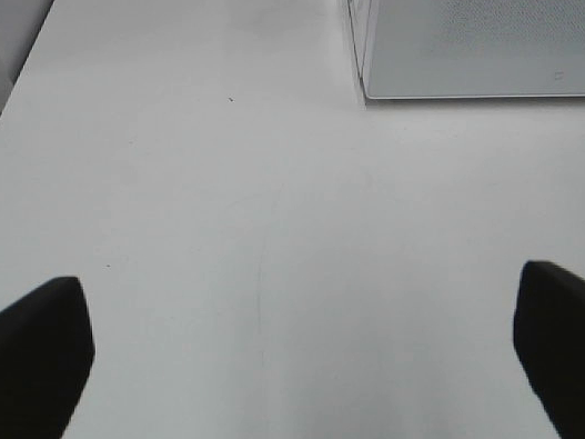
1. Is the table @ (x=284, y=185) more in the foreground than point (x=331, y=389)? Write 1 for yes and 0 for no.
0
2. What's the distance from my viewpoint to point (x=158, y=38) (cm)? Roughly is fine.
Roughly 60 cm
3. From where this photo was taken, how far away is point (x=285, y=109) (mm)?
Roughly 533 mm
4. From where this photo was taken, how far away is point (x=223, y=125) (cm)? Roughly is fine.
Roughly 52 cm
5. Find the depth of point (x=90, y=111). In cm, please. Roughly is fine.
Roughly 53 cm
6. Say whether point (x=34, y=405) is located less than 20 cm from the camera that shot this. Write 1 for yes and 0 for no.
1
